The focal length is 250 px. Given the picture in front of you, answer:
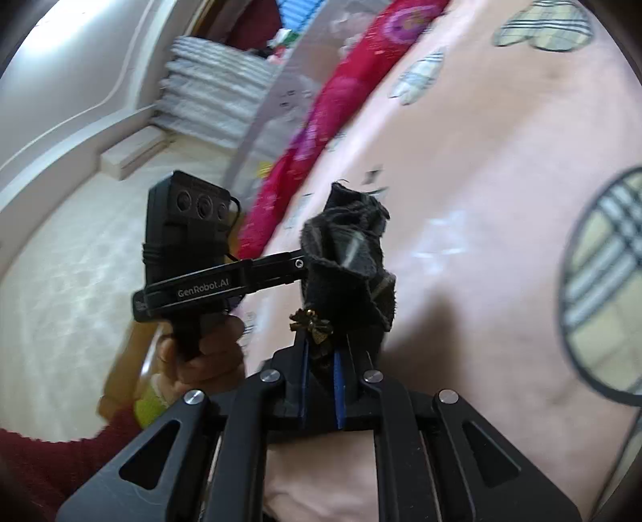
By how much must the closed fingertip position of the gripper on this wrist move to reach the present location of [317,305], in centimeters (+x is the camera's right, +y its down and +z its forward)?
(-0.1, -1.9, -2.6)

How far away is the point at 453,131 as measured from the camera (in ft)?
0.808

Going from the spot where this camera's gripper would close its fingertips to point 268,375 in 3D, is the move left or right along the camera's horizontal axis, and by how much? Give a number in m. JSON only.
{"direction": "left", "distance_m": 0.018}

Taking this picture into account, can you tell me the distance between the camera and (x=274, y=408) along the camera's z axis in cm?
6.7

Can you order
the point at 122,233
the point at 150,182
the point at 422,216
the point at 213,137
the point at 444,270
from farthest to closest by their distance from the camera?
the point at 213,137 > the point at 150,182 > the point at 122,233 > the point at 422,216 > the point at 444,270

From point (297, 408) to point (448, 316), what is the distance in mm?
149

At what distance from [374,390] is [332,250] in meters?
0.059

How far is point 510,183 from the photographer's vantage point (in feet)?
0.492

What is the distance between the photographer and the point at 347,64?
66.5 cm

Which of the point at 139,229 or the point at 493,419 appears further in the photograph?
the point at 139,229

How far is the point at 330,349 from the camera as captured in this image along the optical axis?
10.6 cm

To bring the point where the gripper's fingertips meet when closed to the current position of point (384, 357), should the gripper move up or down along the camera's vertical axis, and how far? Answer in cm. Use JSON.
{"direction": "down", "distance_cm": 5.0}

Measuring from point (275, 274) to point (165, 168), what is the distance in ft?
8.468

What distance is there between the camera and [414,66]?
1.471ft

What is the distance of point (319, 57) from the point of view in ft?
3.833

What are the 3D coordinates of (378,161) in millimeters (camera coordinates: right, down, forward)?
(112, -192, 424)

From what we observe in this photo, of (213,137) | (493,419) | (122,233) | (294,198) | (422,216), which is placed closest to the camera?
(493,419)

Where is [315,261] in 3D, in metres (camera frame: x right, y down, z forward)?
(-0.001, -0.001, 0.096)

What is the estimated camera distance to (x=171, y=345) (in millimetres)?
166

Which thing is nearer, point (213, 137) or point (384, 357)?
point (384, 357)

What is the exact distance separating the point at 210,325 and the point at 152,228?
0.298ft

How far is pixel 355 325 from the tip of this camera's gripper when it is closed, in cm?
2.7

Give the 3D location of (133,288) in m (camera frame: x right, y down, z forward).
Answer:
(-1.161, 0.148, 1.220)

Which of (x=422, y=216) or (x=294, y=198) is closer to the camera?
(x=422, y=216)

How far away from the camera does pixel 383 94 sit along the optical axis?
569mm

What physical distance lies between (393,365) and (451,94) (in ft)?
1.276
